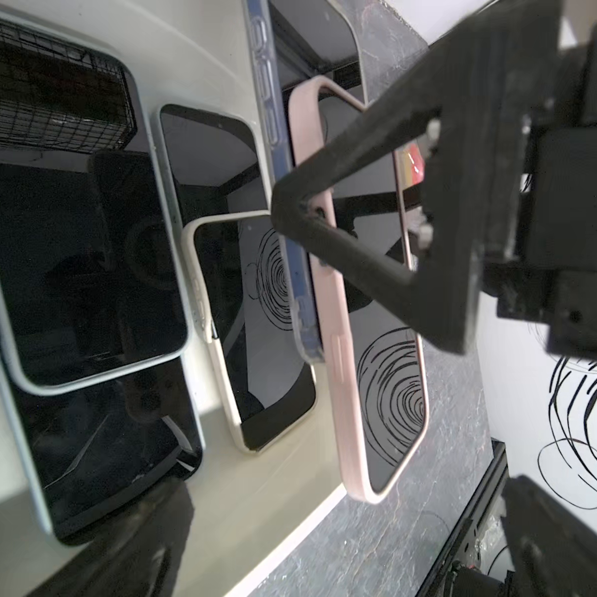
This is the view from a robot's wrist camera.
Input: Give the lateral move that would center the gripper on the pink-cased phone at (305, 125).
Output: 0.014 m left, more or less.
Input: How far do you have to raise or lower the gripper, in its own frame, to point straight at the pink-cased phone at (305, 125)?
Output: The gripper should go 0.087 m up.
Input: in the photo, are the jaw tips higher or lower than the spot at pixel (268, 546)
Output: The jaw tips are higher in the photo.
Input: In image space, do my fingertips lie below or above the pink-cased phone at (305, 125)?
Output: The fingertips appear below the pink-cased phone at (305, 125) in the photo.
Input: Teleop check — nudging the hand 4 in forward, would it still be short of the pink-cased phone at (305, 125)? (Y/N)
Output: N
